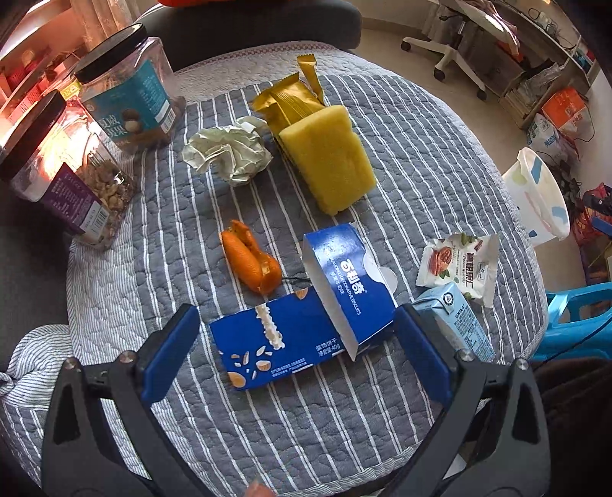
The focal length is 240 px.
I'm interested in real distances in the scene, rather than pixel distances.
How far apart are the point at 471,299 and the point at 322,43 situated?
477 mm

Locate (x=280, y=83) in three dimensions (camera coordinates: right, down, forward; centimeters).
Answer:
(-1.5, -14.8, 18.5)

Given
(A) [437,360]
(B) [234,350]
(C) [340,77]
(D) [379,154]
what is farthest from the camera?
(C) [340,77]

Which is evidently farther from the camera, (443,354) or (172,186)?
(172,186)

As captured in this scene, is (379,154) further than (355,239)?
Yes

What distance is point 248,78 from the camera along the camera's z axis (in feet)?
0.889

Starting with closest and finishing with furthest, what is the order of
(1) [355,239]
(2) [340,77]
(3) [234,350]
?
(3) [234,350], (1) [355,239], (2) [340,77]

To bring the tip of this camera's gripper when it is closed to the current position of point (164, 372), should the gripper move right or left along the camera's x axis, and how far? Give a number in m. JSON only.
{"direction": "left", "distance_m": 0.050}

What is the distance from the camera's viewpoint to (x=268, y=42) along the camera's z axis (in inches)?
12.21

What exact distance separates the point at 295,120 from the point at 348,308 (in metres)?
0.160

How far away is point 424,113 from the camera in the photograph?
0.274 m

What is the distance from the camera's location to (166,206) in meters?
0.210

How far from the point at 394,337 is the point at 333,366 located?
0.058 metres

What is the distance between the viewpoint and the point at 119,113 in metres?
0.165

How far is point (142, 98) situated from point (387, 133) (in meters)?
0.280

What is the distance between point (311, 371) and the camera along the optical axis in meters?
0.167

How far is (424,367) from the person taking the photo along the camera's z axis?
0.243ft

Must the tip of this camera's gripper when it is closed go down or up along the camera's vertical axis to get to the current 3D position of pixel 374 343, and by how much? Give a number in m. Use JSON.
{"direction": "down", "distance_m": 0.040}

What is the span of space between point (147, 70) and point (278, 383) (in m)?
0.309

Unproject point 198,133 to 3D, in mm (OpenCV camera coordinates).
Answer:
(-84, -93, 175)

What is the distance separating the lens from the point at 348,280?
15.7cm

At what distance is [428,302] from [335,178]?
12.2 centimetres

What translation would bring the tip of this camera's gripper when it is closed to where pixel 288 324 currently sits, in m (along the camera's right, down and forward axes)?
(-0.005, 0.023, 0.028)

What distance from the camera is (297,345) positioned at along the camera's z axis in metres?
0.153

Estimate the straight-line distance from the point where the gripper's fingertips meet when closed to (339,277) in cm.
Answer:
4.0

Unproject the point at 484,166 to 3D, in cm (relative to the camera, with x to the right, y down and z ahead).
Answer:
(27.5, -11.0, 24.9)

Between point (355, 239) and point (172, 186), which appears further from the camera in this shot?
point (172, 186)
